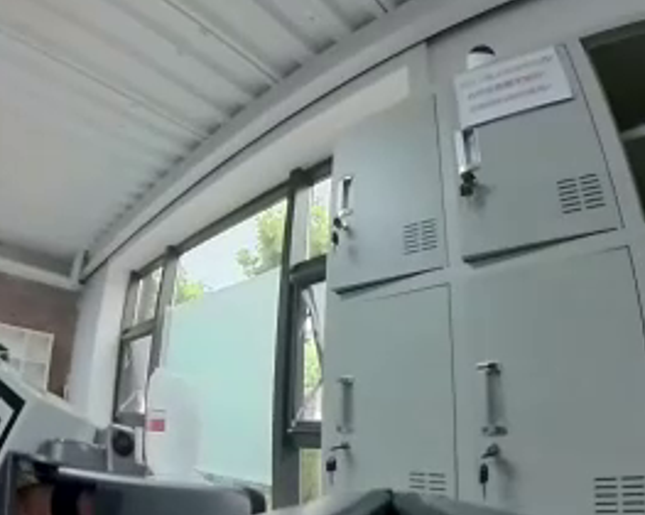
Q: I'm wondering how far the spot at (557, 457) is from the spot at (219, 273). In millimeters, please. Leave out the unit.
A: 2569
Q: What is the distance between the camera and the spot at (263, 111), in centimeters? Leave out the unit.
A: 206.4
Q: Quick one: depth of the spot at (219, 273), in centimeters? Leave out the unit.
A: 272.3
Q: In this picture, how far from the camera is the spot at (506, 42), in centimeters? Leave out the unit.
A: 127.2
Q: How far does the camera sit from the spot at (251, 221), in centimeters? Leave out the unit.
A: 262.7
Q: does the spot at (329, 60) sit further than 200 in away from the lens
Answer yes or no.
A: no
